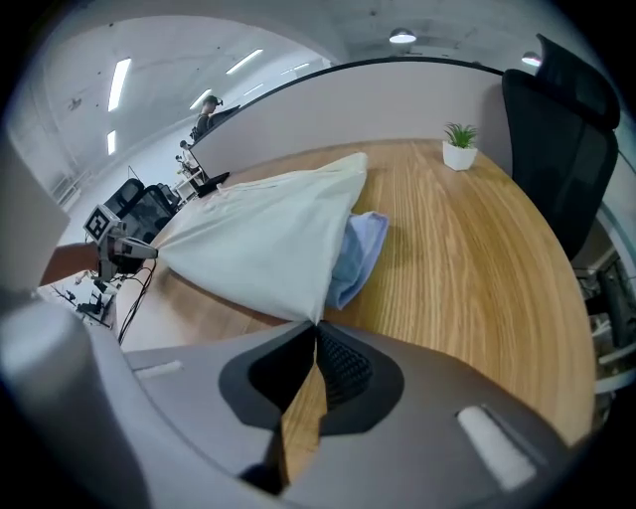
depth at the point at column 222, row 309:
0.153 m
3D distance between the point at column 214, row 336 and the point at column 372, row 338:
0.170 m
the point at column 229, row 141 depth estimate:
0.541 m
